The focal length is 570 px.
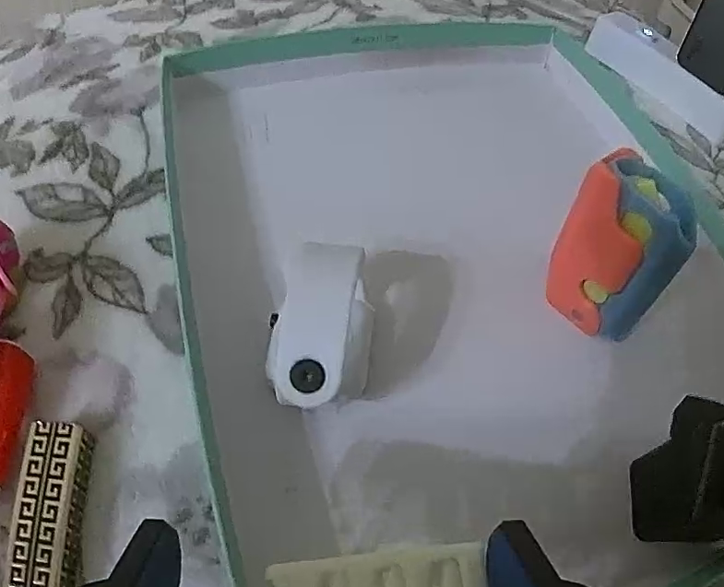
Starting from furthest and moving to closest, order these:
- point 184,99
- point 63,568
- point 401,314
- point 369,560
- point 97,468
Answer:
point 184,99 > point 401,314 > point 97,468 > point 63,568 > point 369,560

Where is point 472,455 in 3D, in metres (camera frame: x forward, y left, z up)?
(0.181, -0.037, -0.053)

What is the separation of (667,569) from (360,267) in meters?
0.147

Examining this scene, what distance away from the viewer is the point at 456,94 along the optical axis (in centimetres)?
29.9

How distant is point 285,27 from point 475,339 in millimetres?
253

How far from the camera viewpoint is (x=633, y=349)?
0.210 m

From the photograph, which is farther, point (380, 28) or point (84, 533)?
point (380, 28)

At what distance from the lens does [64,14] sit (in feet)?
1.221

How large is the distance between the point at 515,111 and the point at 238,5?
0.210 meters

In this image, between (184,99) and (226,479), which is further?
(184,99)

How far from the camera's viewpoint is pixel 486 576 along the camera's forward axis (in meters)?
0.118

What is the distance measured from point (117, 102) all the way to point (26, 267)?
0.120m

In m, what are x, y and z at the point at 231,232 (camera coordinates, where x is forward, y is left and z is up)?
(0.232, 0.054, 0.026)

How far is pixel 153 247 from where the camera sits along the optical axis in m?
0.230

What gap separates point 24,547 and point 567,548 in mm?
176

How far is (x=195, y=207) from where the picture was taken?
0.239 metres

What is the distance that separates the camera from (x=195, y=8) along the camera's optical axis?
0.362 metres

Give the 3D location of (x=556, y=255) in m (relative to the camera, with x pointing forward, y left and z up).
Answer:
(0.207, -0.074, 0.016)

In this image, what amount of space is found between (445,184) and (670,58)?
21.0 centimetres

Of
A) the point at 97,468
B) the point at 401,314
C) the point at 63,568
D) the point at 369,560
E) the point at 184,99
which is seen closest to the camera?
the point at 369,560

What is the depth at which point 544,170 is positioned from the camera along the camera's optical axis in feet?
0.880

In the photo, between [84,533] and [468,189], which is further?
[468,189]

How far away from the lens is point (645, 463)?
17.0 cm
